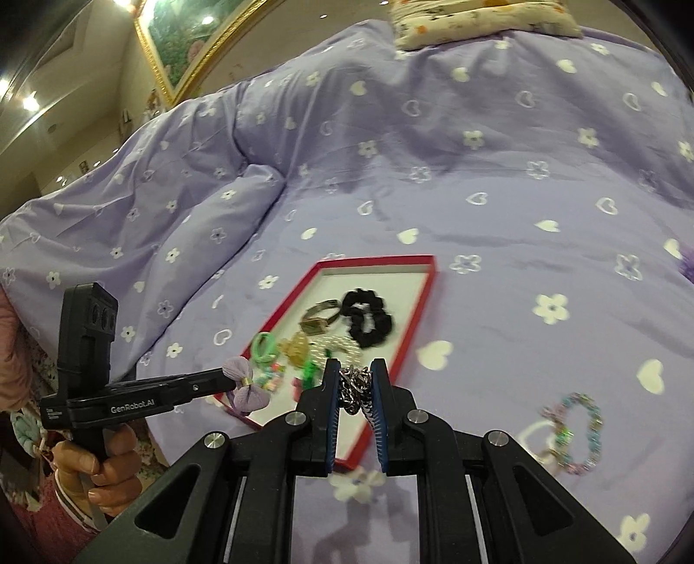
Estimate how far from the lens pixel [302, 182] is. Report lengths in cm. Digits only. 71.5
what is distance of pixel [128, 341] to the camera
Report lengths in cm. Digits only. 49.5
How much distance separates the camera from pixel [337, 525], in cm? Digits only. 14.8
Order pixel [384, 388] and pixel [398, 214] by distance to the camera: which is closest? pixel [384, 388]
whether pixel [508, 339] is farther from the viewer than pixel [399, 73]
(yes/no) no
